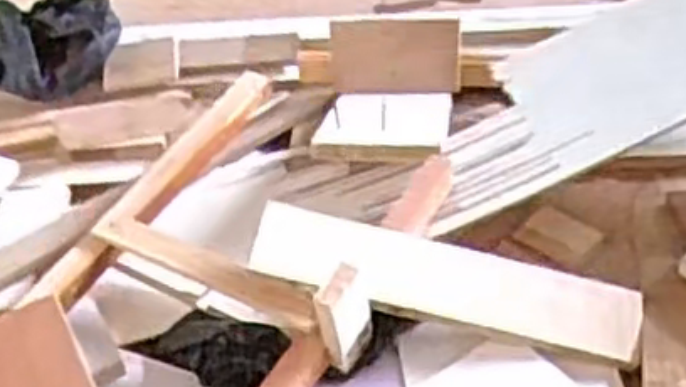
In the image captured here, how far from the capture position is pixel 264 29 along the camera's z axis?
1.34 m

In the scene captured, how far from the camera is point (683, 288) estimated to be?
0.98m

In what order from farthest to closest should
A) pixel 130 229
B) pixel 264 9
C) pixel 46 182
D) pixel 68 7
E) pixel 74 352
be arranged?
pixel 264 9, pixel 68 7, pixel 46 182, pixel 130 229, pixel 74 352

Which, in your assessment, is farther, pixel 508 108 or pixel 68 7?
pixel 68 7

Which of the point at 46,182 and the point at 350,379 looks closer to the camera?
the point at 350,379

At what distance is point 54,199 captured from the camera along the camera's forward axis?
117.3 cm

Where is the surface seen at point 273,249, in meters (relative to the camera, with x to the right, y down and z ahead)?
(-0.058, 0.047, 0.923)

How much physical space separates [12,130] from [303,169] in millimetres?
366

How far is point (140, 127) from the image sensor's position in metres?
1.24

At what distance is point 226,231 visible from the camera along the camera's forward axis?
1.08 m

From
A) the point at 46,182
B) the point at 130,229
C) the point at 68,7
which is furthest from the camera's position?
the point at 68,7

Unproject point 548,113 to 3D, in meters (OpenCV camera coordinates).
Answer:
(0.200, -0.077, 1.079)

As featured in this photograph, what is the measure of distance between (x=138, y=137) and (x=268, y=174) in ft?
0.56

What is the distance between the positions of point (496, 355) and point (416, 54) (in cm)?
42.5

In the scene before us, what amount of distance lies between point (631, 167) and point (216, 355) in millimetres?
495

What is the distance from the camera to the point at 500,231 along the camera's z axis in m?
1.09

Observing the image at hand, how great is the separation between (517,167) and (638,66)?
0.17m

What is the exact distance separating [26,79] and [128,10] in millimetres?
265

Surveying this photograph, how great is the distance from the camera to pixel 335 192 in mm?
1079

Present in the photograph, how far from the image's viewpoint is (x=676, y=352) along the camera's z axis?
918 millimetres

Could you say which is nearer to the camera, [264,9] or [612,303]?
[612,303]

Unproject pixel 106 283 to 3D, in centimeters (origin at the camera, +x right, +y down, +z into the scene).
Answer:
(-22.6, 8.6, 106.2)

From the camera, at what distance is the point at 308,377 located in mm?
912
